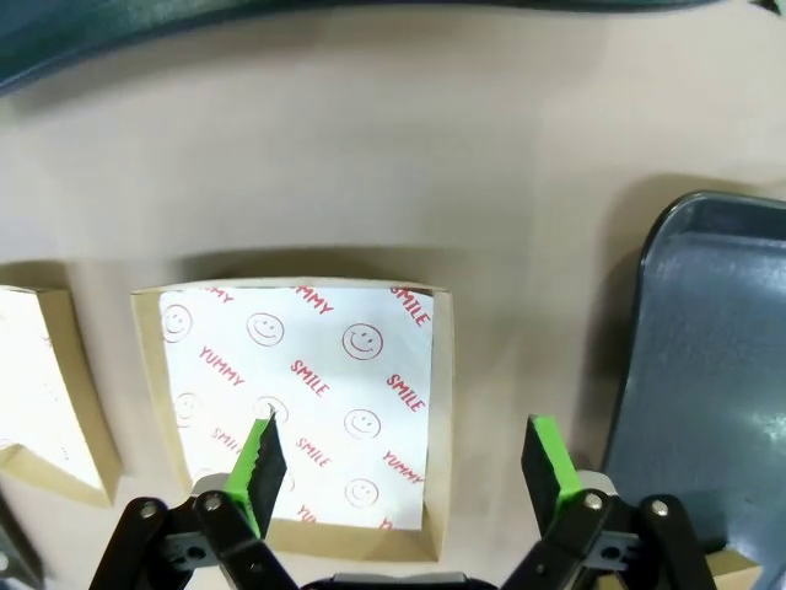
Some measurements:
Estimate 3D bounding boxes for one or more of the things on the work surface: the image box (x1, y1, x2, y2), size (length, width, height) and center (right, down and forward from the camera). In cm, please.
cardboard box: [131, 278, 453, 560]; [15.3, 13.9, 2.7]; [-4.2, 6.8, 19.9] cm

